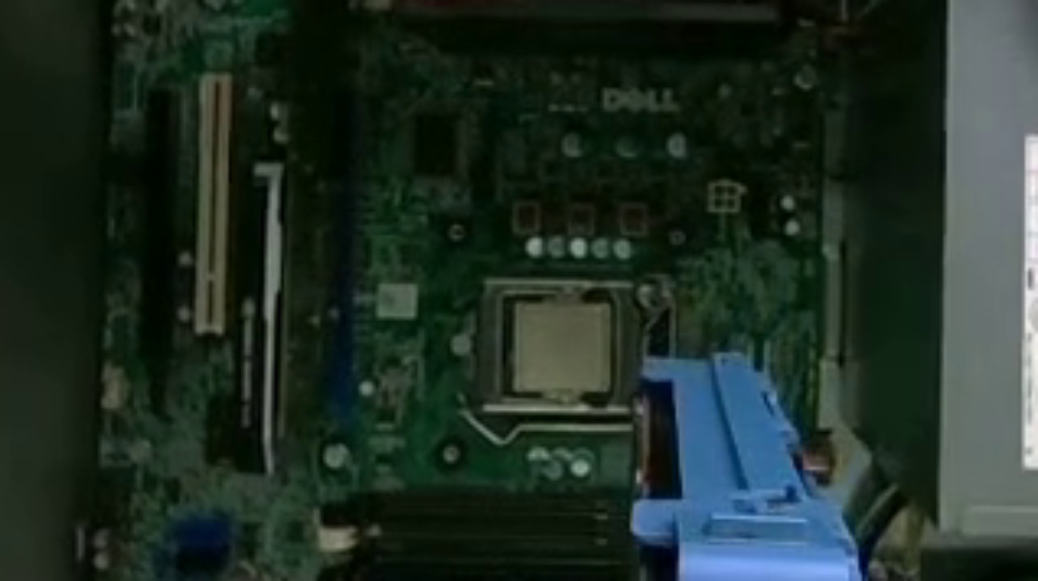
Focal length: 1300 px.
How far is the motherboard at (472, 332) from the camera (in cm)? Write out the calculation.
True size ≈ 24.2 cm
Edge pixels: (107, 319), (821, 345)
Apparent size = √((821 − 107)² + (345 − 319)²) = 714 px
Distance = focal length × true size / apparent size = 1300 × 24.2 / 714 = 44.1 cm
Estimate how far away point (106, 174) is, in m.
0.437
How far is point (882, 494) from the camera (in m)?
0.432
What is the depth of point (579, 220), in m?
0.433
